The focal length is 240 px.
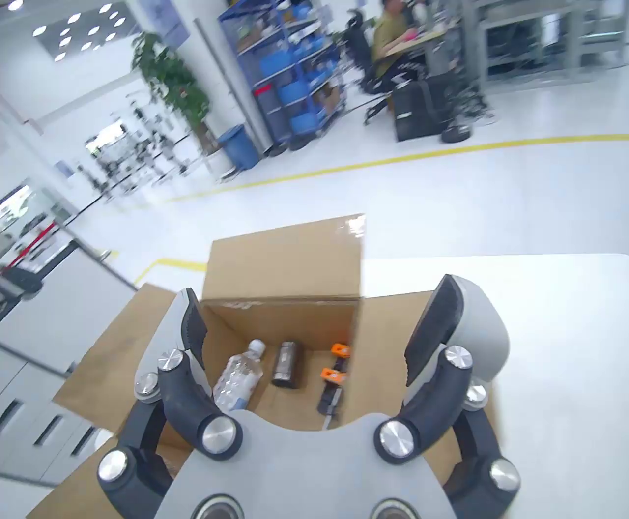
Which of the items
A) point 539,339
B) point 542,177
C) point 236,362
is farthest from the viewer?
point 542,177

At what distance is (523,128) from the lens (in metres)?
1.69

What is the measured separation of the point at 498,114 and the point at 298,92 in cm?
235.5

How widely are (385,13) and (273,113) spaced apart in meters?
1.82

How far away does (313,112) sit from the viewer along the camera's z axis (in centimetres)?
323.3

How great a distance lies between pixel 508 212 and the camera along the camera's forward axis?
1.25 metres

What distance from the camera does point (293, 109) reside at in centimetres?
332.6

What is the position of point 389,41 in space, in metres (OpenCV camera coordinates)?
(0.835, -2.384, 2.318)

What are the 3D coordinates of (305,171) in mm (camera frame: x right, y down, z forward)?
(-63, -1078, 2715)

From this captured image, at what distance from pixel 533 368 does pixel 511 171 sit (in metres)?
1.68

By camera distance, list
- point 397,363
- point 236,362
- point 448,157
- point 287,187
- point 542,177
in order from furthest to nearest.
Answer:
point 287,187 > point 448,157 > point 542,177 > point 236,362 > point 397,363

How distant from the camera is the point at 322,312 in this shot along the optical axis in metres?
0.35

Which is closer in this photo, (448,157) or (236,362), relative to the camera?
(236,362)

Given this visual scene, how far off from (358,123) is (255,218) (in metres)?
2.01

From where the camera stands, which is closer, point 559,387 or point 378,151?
point 559,387

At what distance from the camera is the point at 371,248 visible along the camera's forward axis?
1.50 meters

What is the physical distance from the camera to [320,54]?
337.0cm

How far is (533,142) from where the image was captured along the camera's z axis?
5.059 ft

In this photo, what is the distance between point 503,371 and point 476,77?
3.49 m

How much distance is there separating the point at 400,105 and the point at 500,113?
868 mm

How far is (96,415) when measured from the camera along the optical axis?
32.4 centimetres

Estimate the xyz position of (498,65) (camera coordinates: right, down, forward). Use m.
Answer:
(2.301, -2.486, 2.633)
